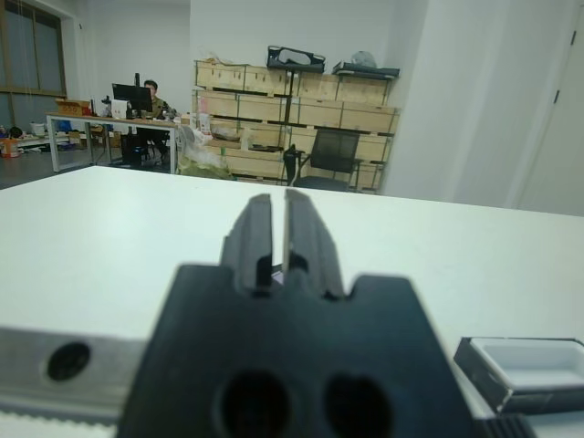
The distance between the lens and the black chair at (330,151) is 2.61 metres.
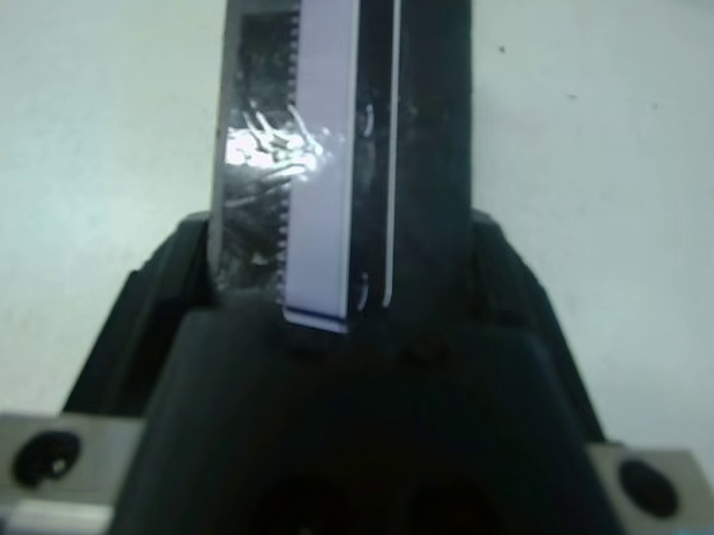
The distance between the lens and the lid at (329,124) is 0.09 metres.
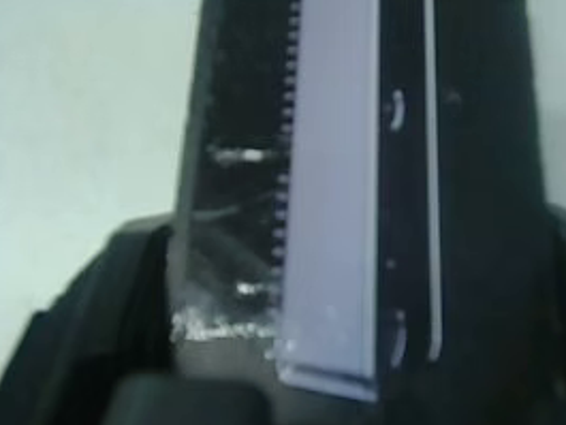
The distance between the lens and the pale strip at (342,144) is 0.10 metres.
